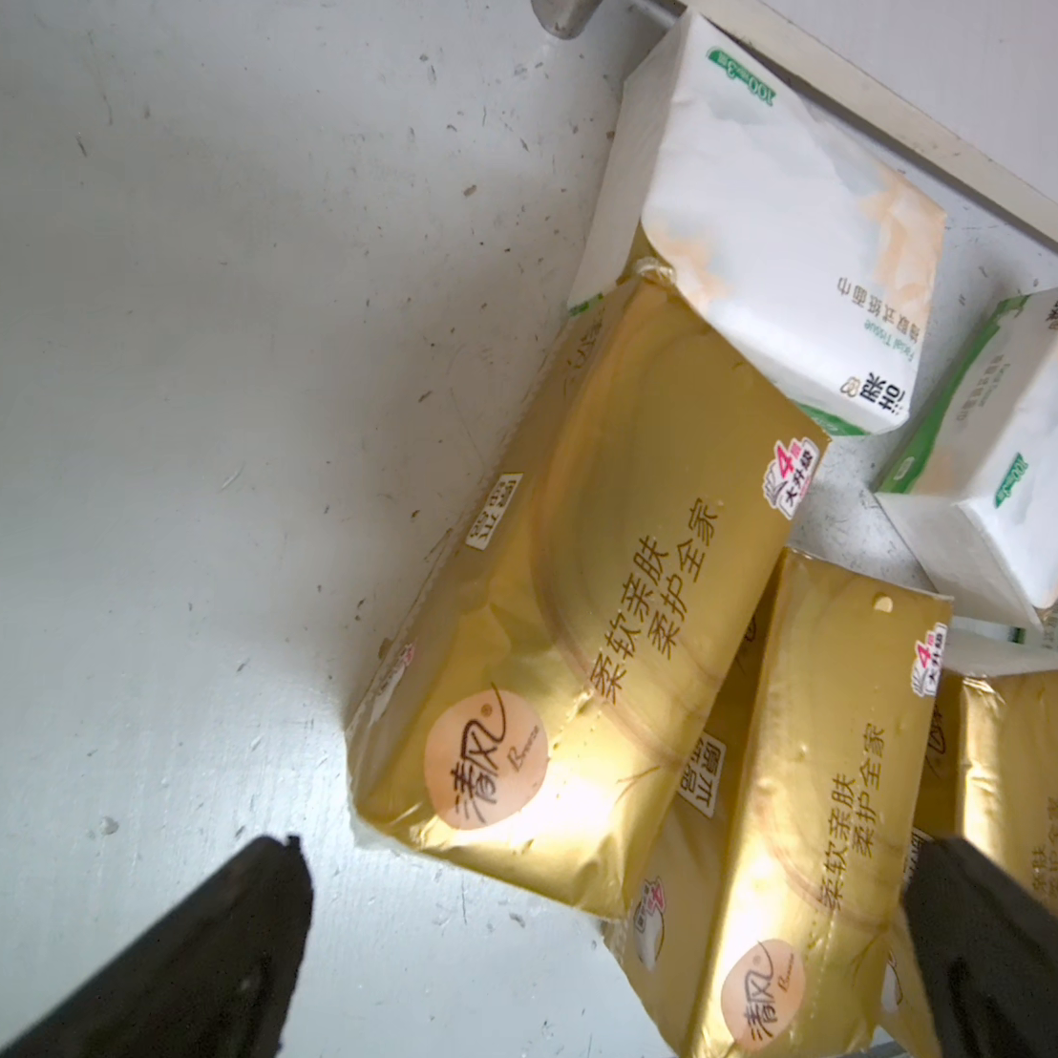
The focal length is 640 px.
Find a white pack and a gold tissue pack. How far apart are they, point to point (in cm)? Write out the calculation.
White pack: pixel (1005, 476), depth ~ 27.9 cm
Gold tissue pack: pixel (534, 707), depth ~ 16.1 cm
Offset across the image ~ 20.1 cm
Depth offset = 27.9 - 16.1 = 11.8 cm
Distance = sqrt(offset across the image**2 + depth offset**2) = sqrt(20.1**2 + 11.8**2) = 23.3 cm
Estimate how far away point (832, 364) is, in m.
0.23
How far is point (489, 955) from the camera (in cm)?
23.5
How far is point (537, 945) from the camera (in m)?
0.24
